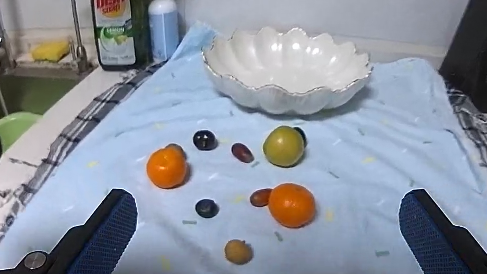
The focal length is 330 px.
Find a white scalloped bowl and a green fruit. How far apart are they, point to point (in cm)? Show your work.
White scalloped bowl: at (286, 68), depth ≈ 63.2 cm
Green fruit: at (283, 146), depth ≈ 37.2 cm
Gap across the image ≈ 11.0 cm
Depth gap = 63.2 − 37.2 = 26.0 cm
Distance = √(gap across the image² + depth gap²) = √(11.0² + 26.0²) = 28.2 cm
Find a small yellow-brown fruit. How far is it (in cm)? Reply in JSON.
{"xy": [237, 250], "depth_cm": 26.1}
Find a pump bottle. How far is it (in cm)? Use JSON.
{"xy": [164, 18], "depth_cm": 60.4}
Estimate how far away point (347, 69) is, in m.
0.57
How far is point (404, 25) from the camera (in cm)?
65.9
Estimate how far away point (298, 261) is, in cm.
26.3
